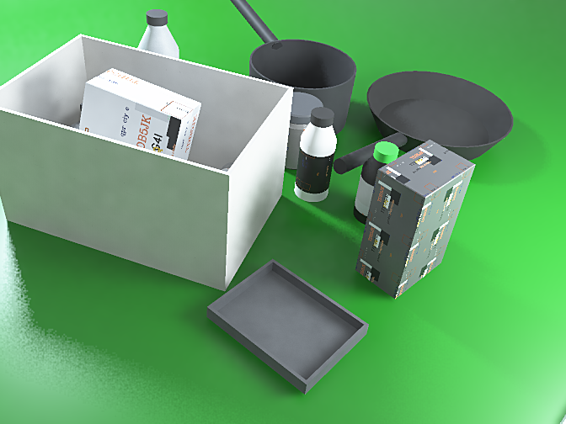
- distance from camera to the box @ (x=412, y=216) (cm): 67.0
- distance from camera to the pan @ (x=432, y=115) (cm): 107.8
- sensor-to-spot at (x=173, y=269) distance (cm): 74.0
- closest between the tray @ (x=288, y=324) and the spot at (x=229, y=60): tray @ (x=288, y=324)
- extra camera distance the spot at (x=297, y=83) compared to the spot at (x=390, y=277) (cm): 36.6
